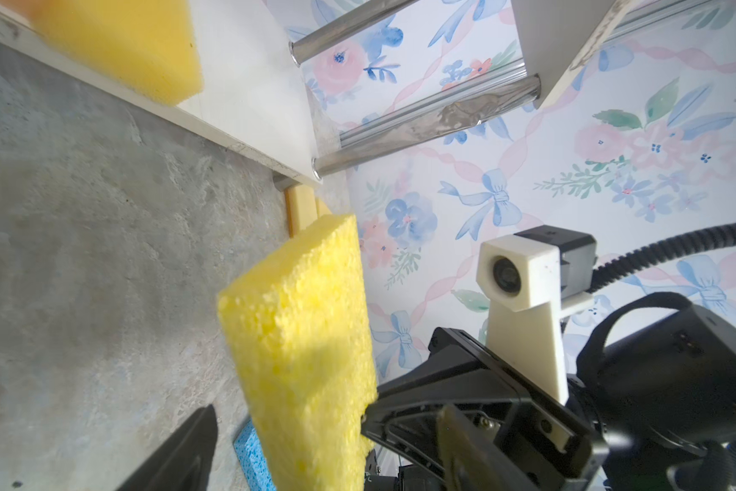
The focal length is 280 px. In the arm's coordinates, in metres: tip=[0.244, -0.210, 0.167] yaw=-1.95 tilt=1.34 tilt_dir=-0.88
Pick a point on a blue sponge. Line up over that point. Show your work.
Blue sponge: at (247, 442)
Spot straight below the gripper: (59, 435)
Error right in the picture ≈ 0.139 m
Error up in the picture ≈ -0.003 m
Picture right, in the arm's axes = (cos(yaw), sin(yaw)) = (cos(-1.95), sin(-1.95)) = (-0.370, -0.929)
Picture up, in the arm's axes = (-sin(yaw), cos(yaw)) = (0.929, -0.370)
Move = error right * picture right + error up * picture up = 0.139 * (-0.370, -0.929) + (-0.003) * (0.929, -0.370) = (-0.054, -0.128) m
Goal = tip + move = (0.244, -0.210) + (-0.054, -0.128) = (0.190, -0.338) m
Distance to move = sqrt((-0.054)^2 + (-0.128)^2) = 0.139 m
Lined up already (within 0.02 m)? 0.139 >= 0.02, so no
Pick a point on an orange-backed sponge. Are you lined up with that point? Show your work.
Orange-backed sponge: at (128, 36)
Spot straight below the gripper: (59, 435)
Error right in the picture ≈ -0.080 m (measured in the arm's xy plane; from this camera angle, the point appears right of the landing spot)
Error up in the picture ≈ 0.147 m
Picture right, in the arm's axes = (cos(yaw), sin(yaw)) = (cos(-1.95), sin(-1.95)) = (-0.370, -0.929)
Picture up, in the arm's axes = (-sin(yaw), cos(yaw)) = (0.929, -0.370)
Move = error right * picture right + error up * picture up = -0.080 * (-0.370, -0.929) + 0.147 * (0.929, -0.370) = (0.166, 0.020) m
Goal = tip + move = (0.244, -0.210) + (0.166, 0.020) = (0.410, -0.190) m
Distance to move = sqrt(0.166^2 + 0.020^2) = 0.167 m
Lined up (within 0.02 m)? 0.167 >= 0.02, so no
